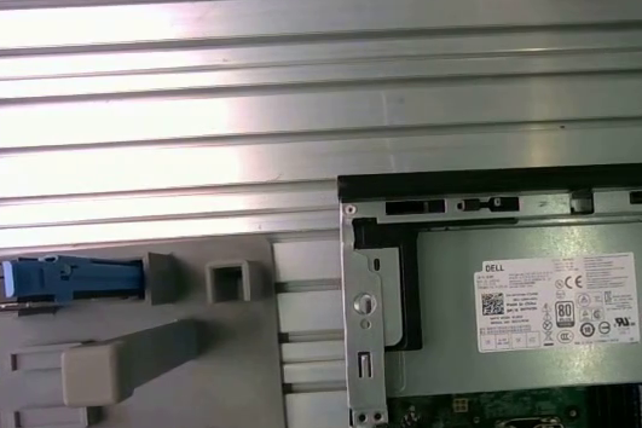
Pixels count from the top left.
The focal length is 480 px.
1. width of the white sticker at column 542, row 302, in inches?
Around 1.6 inches, I'd say.
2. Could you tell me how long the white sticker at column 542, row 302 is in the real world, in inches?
close to 3.0 inches
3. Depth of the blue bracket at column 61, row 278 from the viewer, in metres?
It's about 0.246 metres away.
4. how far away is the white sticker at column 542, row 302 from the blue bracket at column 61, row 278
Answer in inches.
approx 9.5 inches
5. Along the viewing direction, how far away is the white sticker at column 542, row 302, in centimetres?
The white sticker at column 542, row 302 sits about 22.3 centimetres away.
